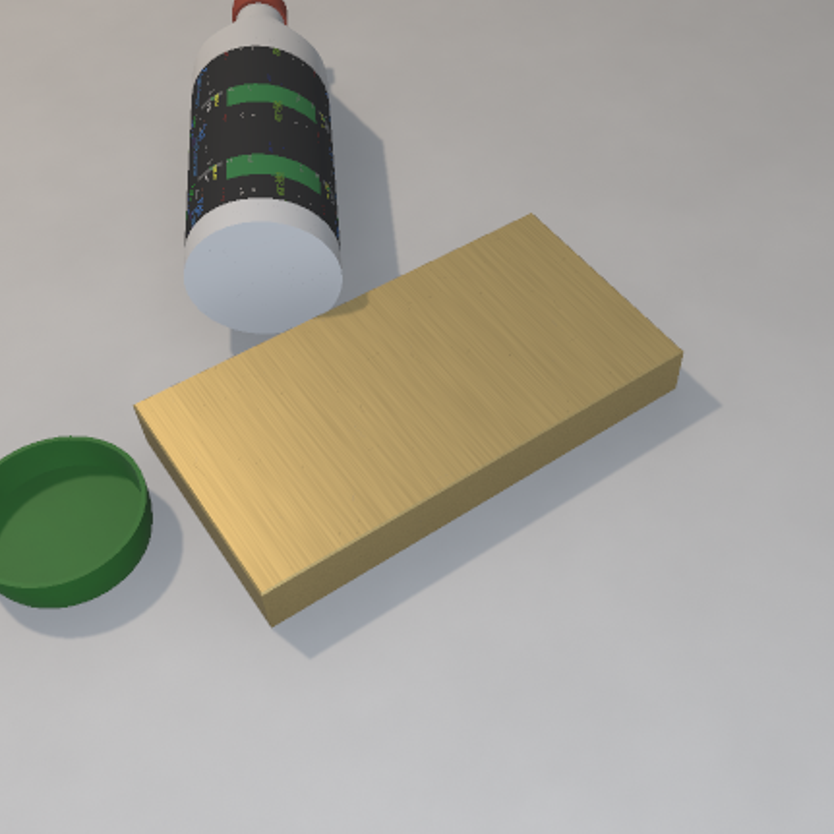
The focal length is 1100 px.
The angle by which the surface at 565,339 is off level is 0 deg.
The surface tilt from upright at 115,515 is 90 deg.
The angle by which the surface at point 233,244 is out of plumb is 0 deg.
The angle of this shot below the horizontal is 52 deg.
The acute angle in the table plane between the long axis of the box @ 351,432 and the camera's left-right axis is 33 deg.
